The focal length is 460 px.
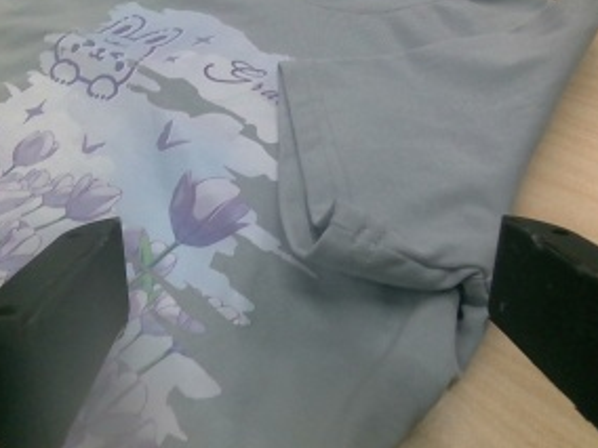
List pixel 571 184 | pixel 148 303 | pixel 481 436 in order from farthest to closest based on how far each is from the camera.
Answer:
pixel 571 184, pixel 148 303, pixel 481 436

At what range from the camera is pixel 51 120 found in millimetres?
219

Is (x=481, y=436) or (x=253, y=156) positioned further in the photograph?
(x=253, y=156)

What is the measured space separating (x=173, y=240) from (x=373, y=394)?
9.3 centimetres

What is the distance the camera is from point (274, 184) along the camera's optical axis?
189 millimetres

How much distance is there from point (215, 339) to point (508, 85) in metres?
0.17

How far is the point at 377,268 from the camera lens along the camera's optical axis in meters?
0.15

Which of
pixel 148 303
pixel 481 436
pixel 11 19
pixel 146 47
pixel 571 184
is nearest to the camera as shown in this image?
pixel 481 436

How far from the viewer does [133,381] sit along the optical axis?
147 mm

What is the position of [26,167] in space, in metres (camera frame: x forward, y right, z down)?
(0.202, -0.126, -0.026)

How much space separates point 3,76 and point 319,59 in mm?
175

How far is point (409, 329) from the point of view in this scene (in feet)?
0.48

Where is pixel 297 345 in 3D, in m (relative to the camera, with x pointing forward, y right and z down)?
(0.153, -0.001, 0.040)

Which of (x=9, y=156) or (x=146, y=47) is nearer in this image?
(x=9, y=156)

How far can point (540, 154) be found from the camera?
206mm

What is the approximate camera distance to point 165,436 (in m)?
0.14

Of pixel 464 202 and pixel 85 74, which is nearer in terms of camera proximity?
pixel 464 202

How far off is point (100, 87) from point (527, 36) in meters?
0.22

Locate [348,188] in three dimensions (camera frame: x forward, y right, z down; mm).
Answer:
(187, 20, -15)

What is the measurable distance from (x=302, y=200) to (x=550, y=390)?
10.3 cm

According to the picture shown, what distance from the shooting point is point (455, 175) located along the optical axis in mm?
188

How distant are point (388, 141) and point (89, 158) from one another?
137 mm

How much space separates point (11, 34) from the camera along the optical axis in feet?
0.85
